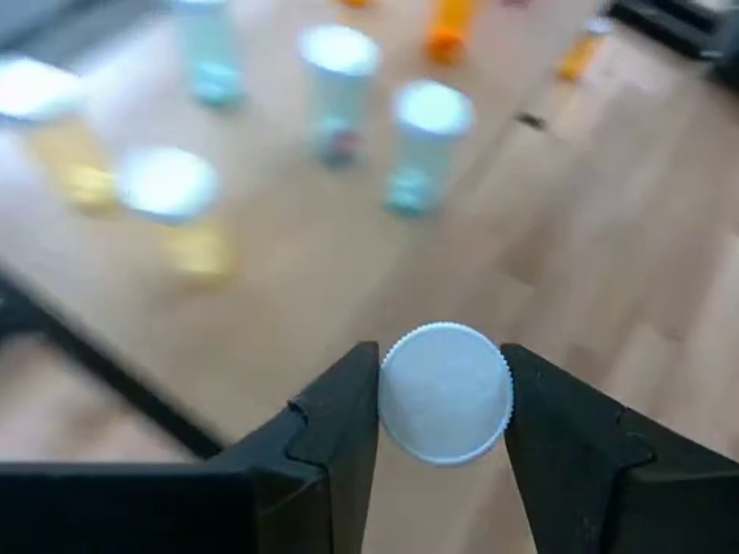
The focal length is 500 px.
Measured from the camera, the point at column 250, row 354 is 207 mm away.
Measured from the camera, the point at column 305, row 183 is 246 mm away.
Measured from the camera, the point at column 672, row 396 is 367 mm away.
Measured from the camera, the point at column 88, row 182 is 220 mm away.
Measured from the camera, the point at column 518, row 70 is 295 mm away.
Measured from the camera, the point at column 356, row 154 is 257 mm away.
